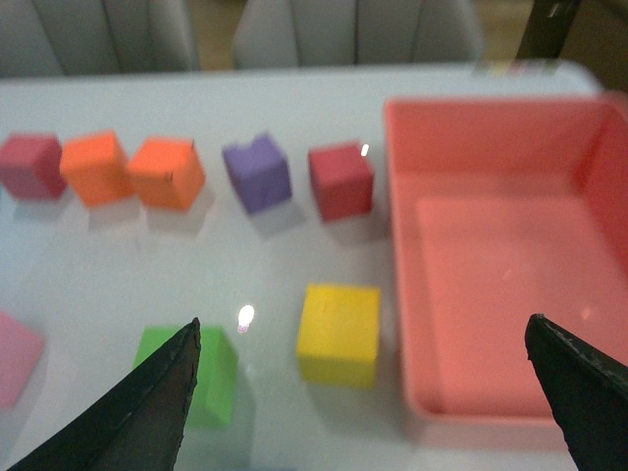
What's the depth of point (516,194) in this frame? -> 19.7 in.
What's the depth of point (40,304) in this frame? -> 17.2 in.
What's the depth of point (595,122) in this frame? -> 16.7 in.
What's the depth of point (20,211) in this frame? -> 21.2 in.
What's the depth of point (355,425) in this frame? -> 13.1 in.
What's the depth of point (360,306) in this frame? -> 13.1 in.
